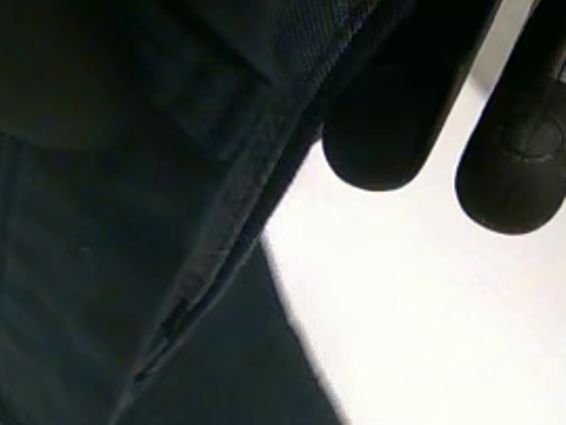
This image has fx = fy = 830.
What's the distance from my viewpoint to the point at [407, 232] in centimeters? Roughly is fine.

56cm

What's the depth of the point at [455, 415] in this frame in centimeters? Roughly is fine.

47cm

Say the depth of the point at [436, 337]. Measure in centimeters. Roughly is fine.

51cm

